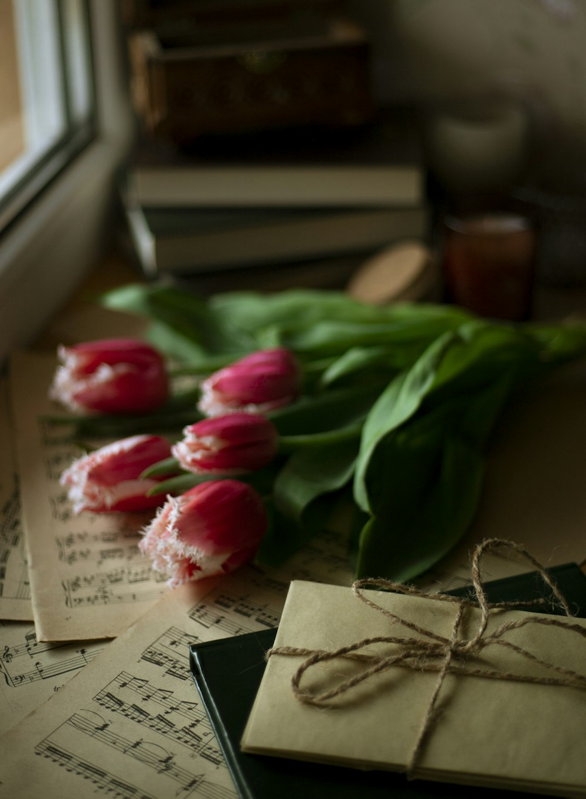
Estimate the physical length of the wooden box from the picture. Answer in cm.
=> 16.5 cm.
is the glass candle holder near (490,264) thinner than 3 cm across
=> Nope.
Farther one, the stack of book or the green leaf near (428,483)?
=> The stack of book.
gripper aperture needed for the green leaf near (428,483), in cm?
=> 6.0 cm.
What depth would a depth sensor at the camera report for the wooden box, in cm?
=> 84.7 cm.
how big is the stack of book lengthwise
Answer in cm.
=> 21.1 cm.
Which one is deeper in the image, the sheet music page near (65,542) or the glass candle holder near (490,264)?
=> The glass candle holder.
